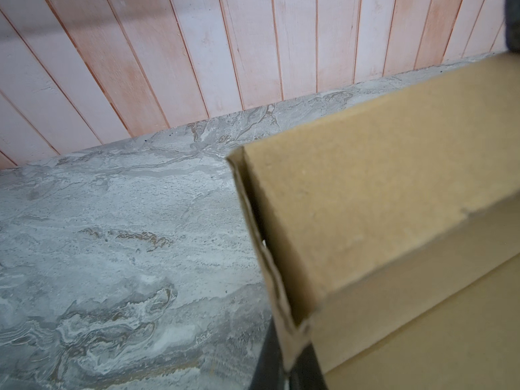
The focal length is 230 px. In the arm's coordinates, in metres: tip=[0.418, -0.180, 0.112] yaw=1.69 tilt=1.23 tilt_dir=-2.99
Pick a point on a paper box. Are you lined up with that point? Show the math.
Paper box: pixel (423, 197)
Where the gripper would land, going straight down: (297, 369)
Error right in the image ≈ 0.039 m
Error up in the image ≈ 0.009 m
Image right, in the arm's axes = (cos(yaw), sin(yaw)) = (cos(1.69), sin(1.69)) = (-0.119, 0.993)
Image up, in the arm's axes = (-sin(yaw), cos(yaw)) = (-0.993, -0.119)
Move = error right × image right + error up × image up = 0.039 × (-0.119, 0.993) + 0.009 × (-0.993, -0.119) = (-0.014, 0.038) m
New position = tip + move = (0.418, -0.180) + (-0.014, 0.038) = (0.404, -0.142) m
Distance to move = √((-0.014)² + 0.038²) = 0.040 m
Lined up (within 0.02 m)? 0.040 ≥ 0.02, so no
